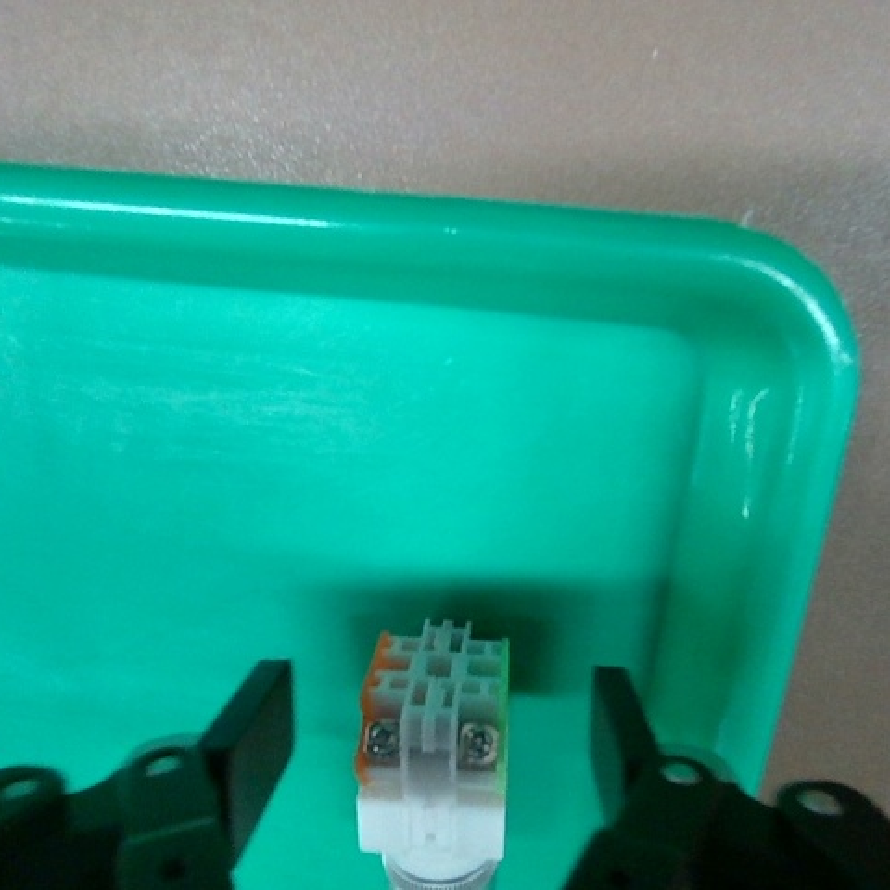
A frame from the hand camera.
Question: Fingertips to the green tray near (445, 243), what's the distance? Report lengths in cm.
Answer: 10.7cm from the fingertips.

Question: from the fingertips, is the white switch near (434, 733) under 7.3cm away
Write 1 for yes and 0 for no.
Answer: 1

